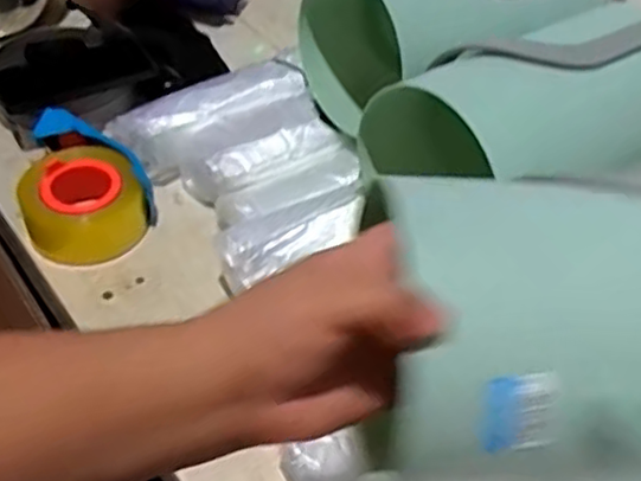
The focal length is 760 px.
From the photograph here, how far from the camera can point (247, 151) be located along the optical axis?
712mm

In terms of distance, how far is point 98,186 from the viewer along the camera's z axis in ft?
2.312

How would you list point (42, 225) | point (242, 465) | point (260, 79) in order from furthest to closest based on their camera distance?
point (260, 79), point (42, 225), point (242, 465)

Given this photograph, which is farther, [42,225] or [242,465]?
[42,225]

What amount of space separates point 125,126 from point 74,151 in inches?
2.45

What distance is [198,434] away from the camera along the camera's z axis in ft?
1.015

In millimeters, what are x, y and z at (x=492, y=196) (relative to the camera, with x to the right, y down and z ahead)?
(81, -21, 360)

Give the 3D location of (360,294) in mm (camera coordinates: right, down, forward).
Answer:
(16, 21, 293)

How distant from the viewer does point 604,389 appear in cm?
31.7

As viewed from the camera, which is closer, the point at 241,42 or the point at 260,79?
the point at 260,79

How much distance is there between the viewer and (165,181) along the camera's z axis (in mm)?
771

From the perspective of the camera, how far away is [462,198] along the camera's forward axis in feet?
1.166

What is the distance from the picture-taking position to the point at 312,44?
29.00 inches

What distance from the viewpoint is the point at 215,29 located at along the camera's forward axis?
98.2 centimetres

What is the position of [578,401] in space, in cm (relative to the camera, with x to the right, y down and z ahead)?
(10.7, 6.6, 31.5)

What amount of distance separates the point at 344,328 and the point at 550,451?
4.42 inches

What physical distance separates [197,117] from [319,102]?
12.4 centimetres

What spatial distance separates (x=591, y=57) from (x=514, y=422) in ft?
1.286

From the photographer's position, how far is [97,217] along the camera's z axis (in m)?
0.676

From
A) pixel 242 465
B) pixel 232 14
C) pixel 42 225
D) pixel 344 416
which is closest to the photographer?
pixel 344 416

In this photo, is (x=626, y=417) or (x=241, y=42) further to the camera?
(x=241, y=42)

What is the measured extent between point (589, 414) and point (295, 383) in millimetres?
123
